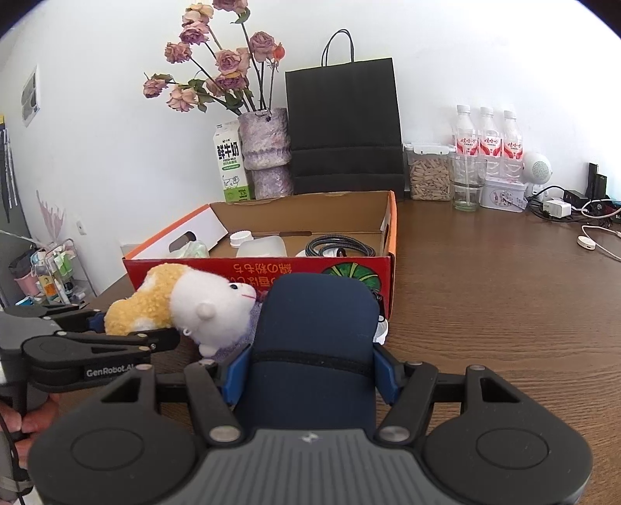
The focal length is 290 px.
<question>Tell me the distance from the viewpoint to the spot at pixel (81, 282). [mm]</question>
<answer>1474 mm from the camera.</answer>
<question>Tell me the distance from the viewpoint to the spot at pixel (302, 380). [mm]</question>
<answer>107 mm from the camera.</answer>
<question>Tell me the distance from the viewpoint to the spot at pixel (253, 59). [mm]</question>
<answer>484 mm from the camera.</answer>
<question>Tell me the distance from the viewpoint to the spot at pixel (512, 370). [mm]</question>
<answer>190 mm from the camera.</answer>
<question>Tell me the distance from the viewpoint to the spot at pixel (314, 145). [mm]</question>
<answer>614 mm from the camera.</answer>
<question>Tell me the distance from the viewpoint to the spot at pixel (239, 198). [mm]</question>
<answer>761 mm from the camera.</answer>
